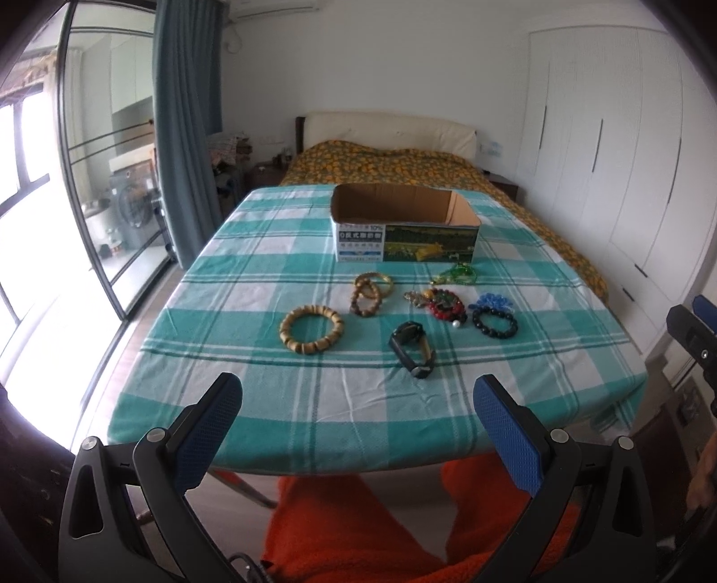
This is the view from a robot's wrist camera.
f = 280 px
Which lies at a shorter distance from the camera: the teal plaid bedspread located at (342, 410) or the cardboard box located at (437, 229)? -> teal plaid bedspread
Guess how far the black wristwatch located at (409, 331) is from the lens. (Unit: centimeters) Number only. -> 35
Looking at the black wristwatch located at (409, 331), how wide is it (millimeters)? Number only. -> 70
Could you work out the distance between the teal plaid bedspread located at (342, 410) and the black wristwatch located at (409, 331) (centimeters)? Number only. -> 13
